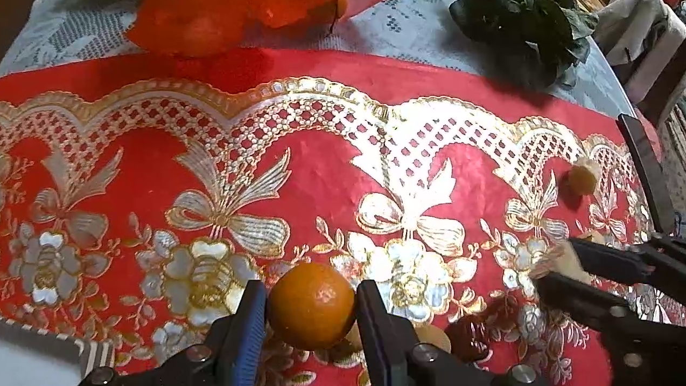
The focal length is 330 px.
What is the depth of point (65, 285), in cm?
14.8
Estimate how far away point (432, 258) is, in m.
0.18
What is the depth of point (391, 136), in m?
0.21
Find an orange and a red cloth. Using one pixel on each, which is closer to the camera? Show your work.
Orange: pixel (310, 304), depth ≈ 10.4 cm
Red cloth: pixel (116, 197), depth ≈ 17.1 cm
Comparison: 10.4 < 17.1
Closer to the camera: orange
